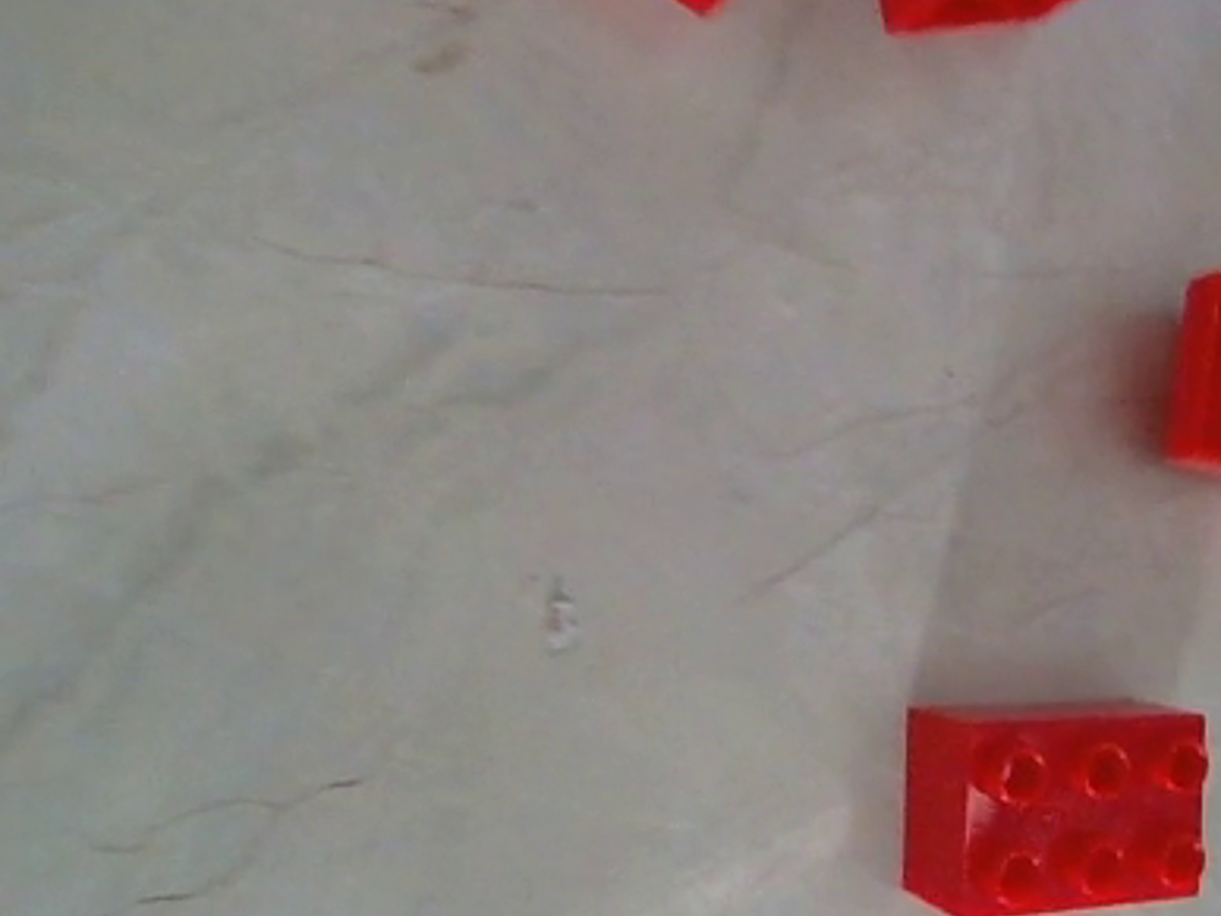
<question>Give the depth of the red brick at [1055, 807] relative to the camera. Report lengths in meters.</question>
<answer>0.198 m</answer>
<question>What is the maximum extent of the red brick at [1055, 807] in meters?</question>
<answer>0.050 m</answer>
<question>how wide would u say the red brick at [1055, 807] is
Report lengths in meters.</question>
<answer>0.033 m</answer>
